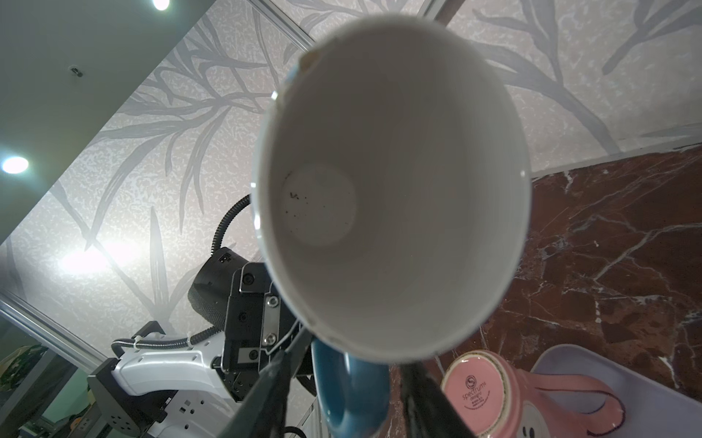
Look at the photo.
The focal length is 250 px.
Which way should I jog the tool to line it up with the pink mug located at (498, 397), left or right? Right, I think.
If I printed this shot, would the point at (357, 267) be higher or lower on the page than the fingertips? In the shot, the point at (357, 267) appears higher than the fingertips.
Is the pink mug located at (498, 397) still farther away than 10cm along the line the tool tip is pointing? no
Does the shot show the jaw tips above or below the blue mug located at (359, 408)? In the shot, the jaw tips are above the blue mug located at (359, 408).
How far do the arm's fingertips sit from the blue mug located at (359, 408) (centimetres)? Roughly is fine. 2cm, roughly.
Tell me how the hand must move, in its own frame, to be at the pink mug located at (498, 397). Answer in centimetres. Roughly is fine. Move 14cm to the right, 14cm down and 6cm forward.
